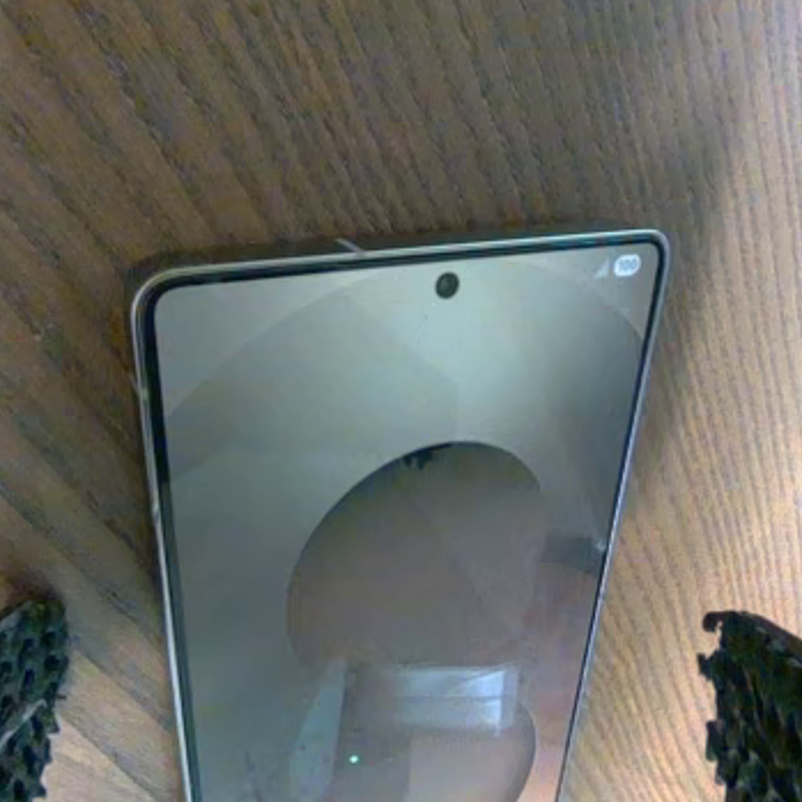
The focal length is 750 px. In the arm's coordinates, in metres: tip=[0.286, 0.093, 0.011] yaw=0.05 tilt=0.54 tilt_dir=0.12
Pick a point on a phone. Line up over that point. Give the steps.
Phone: at (389, 384)
Where the gripper would land: (320, 565)
Error right in the picture ≈ 0.010 m
Error up in the picture ≈ 0.028 m
Picture right, in the arm's axes = (cos(yaw), sin(yaw)) = (cos(0.05), sin(0.05)) = (0.999, 0.050)
Picture up, in the arm's axes = (-sin(yaw), cos(yaw)) = (-0.050, 0.999)
Move = error right * picture right + error up * picture up = 0.010 * (0.999, 0.050) + 0.028 * (-0.050, 0.999) = (0.009, 0.028) m
Goal = tip + move = (0.286, 0.093) + (0.009, 0.028) = (0.295, 0.121) m
Length of the move = sqrt(0.009^2 + 0.028^2) = 0.029 m
Lined up already (within 0.02 m)? 0.029 >= 0.02, so no
